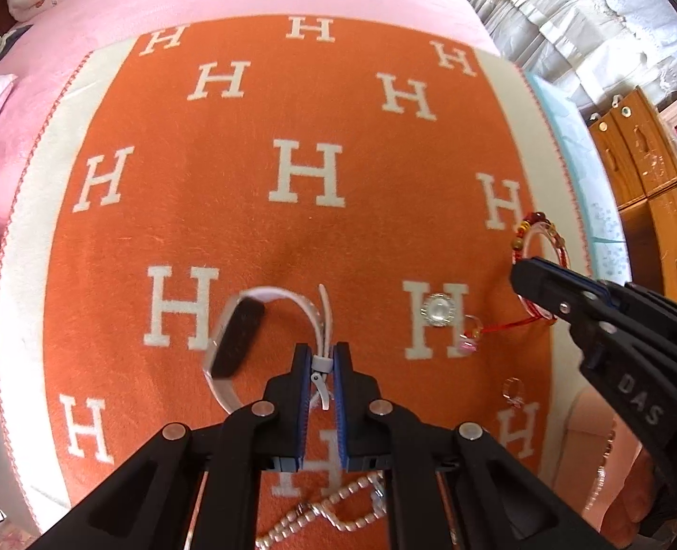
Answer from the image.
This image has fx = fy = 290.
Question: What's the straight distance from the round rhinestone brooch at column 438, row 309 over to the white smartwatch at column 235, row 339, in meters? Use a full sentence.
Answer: From the round rhinestone brooch at column 438, row 309 to the white smartwatch at column 235, row 339 it is 0.117 meters.

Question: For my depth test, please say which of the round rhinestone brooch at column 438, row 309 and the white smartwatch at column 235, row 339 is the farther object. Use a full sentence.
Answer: Of the round rhinestone brooch at column 438, row 309 and the white smartwatch at column 235, row 339, the one farther from the camera is the round rhinestone brooch.

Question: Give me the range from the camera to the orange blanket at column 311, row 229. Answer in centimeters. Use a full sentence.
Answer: In this image, the depth of the orange blanket at column 311, row 229 is roughly 16.7 centimeters.

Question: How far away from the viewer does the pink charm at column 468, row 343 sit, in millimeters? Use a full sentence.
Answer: In camera coordinates, the pink charm at column 468, row 343 has a depth of 170 millimeters.

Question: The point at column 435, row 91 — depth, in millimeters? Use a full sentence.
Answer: The distance from the camera to the point at column 435, row 91 is 210 millimeters.

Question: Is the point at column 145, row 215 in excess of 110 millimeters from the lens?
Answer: Yes

